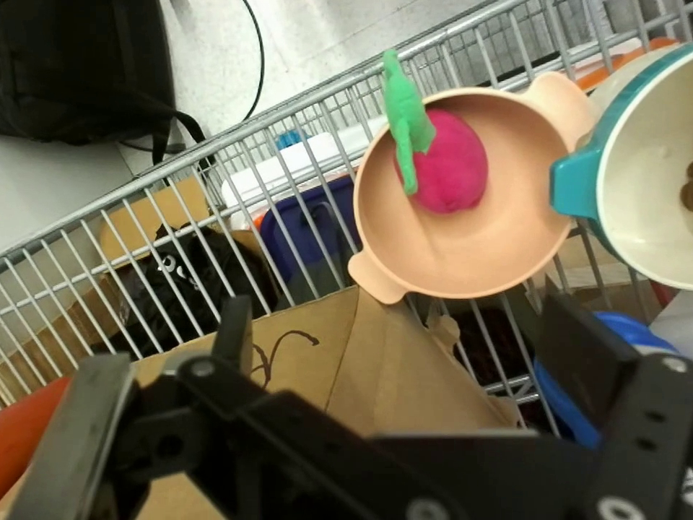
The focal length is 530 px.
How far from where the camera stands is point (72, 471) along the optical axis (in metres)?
0.083

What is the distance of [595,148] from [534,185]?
4.8 centimetres

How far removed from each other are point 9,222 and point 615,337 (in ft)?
2.809

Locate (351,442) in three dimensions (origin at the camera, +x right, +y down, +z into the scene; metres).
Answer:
(0.001, 0.030, 0.088)

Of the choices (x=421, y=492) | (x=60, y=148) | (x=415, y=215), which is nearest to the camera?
(x=421, y=492)

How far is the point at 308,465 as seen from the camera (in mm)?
82

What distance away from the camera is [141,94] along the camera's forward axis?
88.2 centimetres

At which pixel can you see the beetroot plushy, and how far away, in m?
(452, 162), 0.284 m

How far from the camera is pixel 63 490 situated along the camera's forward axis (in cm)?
8.0

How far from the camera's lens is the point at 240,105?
41.76 inches

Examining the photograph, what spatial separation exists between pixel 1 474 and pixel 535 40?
0.889m

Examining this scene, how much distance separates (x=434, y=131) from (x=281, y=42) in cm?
82.8

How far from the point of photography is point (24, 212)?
2.609 ft

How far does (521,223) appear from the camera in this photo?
325 millimetres

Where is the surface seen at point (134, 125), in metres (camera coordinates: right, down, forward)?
(-0.374, -0.238, 0.907)

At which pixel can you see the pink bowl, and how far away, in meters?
[492, 251], 0.335 meters

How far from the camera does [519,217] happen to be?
0.326 metres

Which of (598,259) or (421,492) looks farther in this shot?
(598,259)

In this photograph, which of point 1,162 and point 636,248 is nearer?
point 636,248
